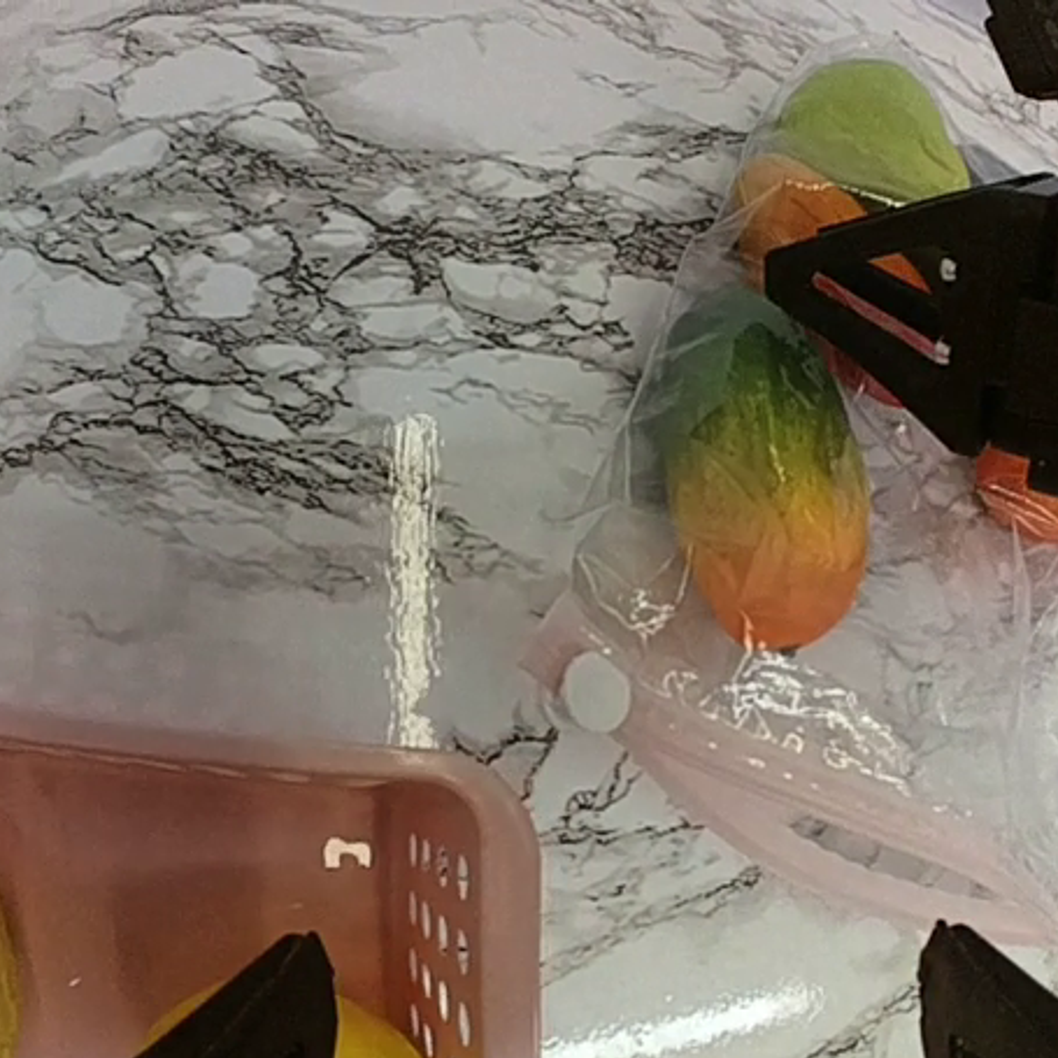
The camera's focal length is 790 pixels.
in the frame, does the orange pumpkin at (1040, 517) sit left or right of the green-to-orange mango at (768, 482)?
Right
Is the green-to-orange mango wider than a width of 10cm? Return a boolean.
False
